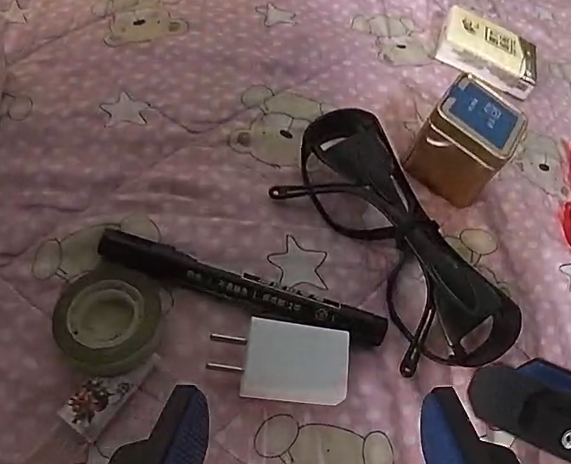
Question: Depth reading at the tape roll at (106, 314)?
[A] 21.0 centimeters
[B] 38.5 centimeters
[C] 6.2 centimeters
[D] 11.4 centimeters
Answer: A

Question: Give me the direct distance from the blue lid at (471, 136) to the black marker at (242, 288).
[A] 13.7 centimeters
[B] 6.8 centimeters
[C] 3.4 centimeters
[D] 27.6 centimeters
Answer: A

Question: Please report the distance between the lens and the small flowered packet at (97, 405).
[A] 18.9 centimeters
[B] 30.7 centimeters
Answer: A

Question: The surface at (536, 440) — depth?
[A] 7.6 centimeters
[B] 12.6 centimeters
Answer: B

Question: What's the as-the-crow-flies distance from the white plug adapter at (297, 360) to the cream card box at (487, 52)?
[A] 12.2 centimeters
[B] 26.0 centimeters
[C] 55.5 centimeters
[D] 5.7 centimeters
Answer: B

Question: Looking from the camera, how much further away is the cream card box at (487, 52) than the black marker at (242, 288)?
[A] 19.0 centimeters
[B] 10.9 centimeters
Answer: B

